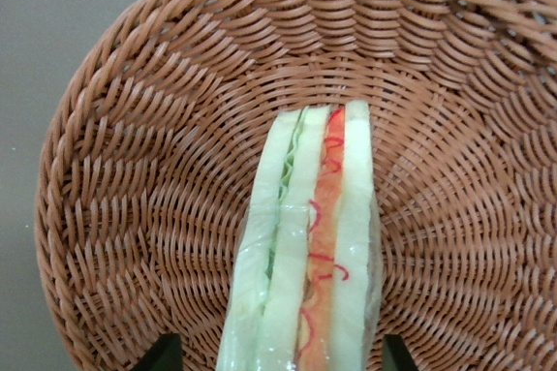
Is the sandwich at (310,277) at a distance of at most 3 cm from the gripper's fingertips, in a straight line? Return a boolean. False
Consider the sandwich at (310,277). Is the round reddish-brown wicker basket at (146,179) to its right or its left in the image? Left.
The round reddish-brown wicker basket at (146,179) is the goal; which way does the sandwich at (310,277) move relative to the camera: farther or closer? Farther.
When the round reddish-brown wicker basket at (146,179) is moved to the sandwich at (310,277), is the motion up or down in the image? Down.
